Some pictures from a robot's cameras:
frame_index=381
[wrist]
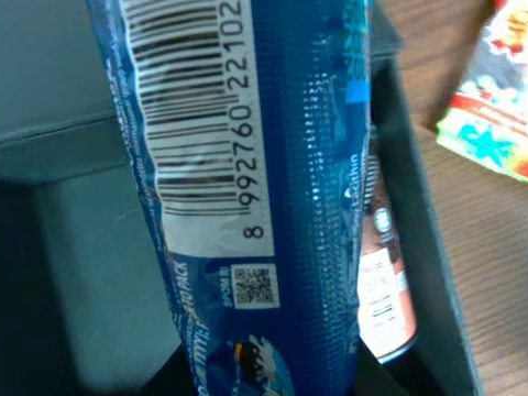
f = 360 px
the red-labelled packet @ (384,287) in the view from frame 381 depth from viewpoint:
0.156 m
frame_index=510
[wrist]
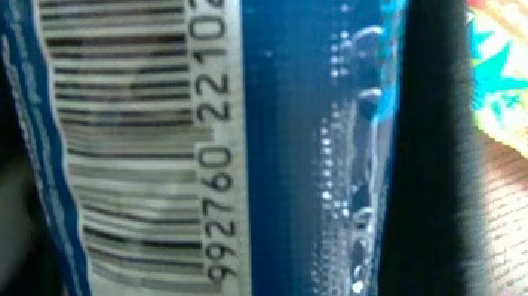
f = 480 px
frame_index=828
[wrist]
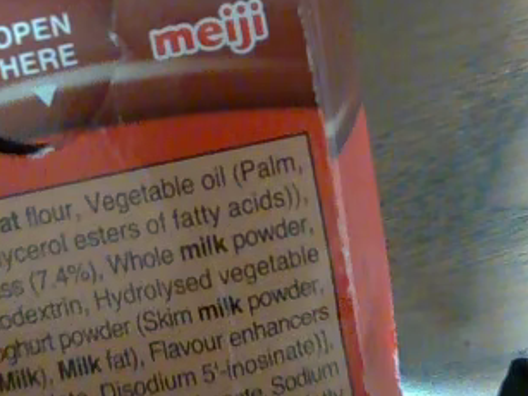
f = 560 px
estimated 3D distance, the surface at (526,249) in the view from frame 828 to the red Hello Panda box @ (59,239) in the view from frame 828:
0.086 m
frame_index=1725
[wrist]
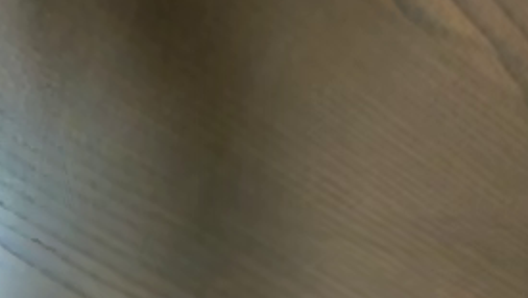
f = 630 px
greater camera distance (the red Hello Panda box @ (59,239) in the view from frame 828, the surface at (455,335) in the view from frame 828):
the surface at (455,335) in the view from frame 828
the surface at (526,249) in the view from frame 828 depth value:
0.106 m
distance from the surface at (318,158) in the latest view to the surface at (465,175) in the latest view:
0.082 m
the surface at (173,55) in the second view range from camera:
0.046 m
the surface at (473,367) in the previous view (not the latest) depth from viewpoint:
0.109 m
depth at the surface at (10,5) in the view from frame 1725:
0.232 m
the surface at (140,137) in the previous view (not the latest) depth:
0.055 m
